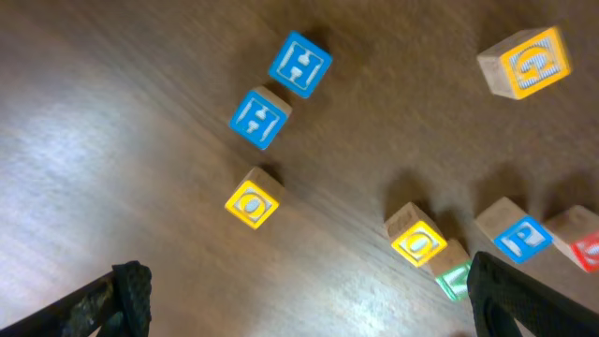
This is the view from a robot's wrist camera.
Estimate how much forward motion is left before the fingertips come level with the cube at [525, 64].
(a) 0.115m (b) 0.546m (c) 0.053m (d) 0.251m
a

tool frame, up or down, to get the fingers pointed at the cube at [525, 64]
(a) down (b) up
b

